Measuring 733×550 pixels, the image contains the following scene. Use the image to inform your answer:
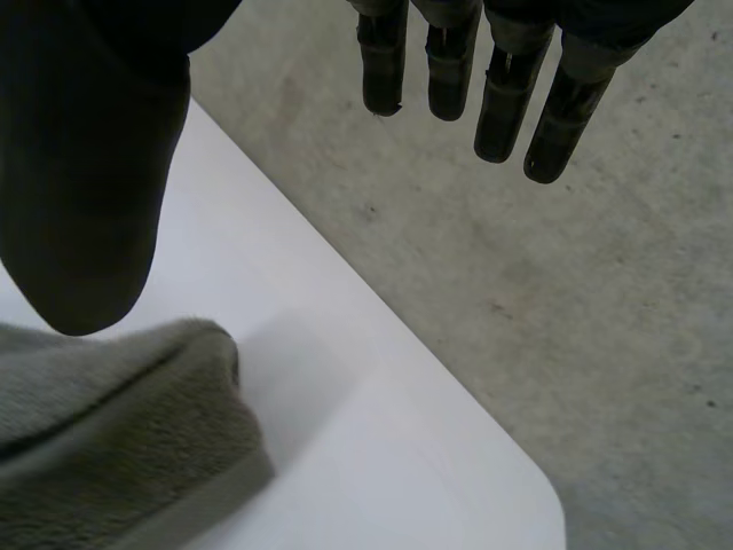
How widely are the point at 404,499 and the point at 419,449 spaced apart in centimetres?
6.6

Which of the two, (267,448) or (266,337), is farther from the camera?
(266,337)

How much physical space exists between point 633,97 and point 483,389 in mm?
379

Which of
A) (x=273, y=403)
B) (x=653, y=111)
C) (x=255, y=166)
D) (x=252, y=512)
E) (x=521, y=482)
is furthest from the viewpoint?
(x=255, y=166)

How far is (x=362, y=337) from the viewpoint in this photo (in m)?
0.512

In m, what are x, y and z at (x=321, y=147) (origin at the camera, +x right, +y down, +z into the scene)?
(-0.054, -0.164, 0.596)

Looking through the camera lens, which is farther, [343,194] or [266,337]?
[343,194]

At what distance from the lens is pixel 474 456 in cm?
50.1

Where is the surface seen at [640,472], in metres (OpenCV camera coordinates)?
(0.341, 0.247, 0.547)

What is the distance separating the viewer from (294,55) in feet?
1.898

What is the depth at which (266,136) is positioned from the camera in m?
0.623

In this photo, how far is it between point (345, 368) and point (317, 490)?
14.0 centimetres

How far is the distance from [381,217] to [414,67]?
18.4 cm

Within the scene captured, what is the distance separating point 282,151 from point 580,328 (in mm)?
443

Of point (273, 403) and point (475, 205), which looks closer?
point (273, 403)

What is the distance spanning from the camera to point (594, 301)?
1.704 ft

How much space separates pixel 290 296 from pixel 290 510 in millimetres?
220

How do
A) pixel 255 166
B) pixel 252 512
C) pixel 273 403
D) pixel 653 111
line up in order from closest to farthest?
pixel 252 512 → pixel 273 403 → pixel 653 111 → pixel 255 166

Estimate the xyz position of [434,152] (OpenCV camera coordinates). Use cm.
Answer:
(8.7, -14.3, 54.5)

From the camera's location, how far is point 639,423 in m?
0.534

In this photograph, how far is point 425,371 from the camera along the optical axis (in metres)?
0.558

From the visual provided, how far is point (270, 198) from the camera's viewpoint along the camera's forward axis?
596 mm

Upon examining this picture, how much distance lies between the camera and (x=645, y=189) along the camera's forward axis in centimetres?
47.5
